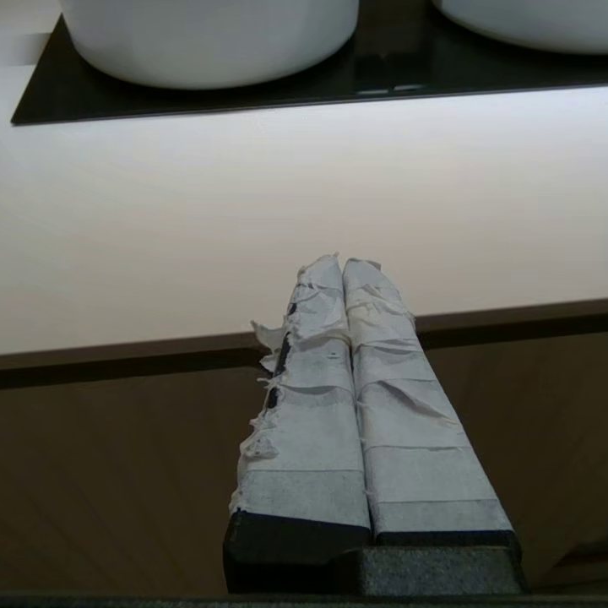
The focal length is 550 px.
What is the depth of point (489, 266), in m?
0.361
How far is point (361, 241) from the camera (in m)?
0.379
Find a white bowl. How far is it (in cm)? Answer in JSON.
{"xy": [161, 43], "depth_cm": 47.5}
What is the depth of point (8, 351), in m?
0.319
